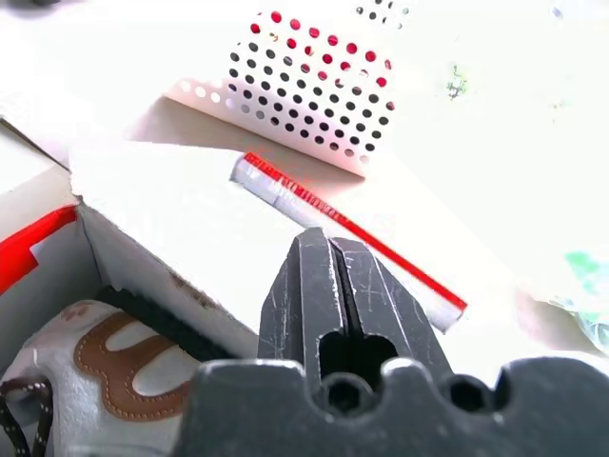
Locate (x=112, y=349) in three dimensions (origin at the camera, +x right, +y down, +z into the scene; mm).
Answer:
(-70, 46, 139)

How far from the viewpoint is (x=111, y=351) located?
0.139 m

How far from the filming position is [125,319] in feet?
0.500

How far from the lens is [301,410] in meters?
0.043

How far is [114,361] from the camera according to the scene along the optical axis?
0.446 feet

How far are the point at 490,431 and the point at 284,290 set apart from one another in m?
0.042

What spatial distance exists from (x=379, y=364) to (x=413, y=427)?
20 mm

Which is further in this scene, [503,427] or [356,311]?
[356,311]

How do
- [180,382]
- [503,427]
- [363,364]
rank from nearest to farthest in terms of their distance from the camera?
[503,427] → [363,364] → [180,382]

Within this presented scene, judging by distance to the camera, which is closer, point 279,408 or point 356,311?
point 279,408

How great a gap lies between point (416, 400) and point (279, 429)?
0.056 feet

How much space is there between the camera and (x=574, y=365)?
1.88 inches

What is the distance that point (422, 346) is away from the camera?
0.061 m

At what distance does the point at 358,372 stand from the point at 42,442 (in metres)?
0.122

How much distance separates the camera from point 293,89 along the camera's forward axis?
259 millimetres

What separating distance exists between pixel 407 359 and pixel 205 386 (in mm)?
27

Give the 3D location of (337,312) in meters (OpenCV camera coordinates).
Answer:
(0.006, 0.014, 0.064)

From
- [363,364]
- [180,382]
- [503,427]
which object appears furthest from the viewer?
[180,382]

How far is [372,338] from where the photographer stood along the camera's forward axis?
0.201ft

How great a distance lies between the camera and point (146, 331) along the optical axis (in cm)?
14.9

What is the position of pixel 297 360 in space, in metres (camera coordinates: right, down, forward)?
(0.000, 0.020, 0.057)
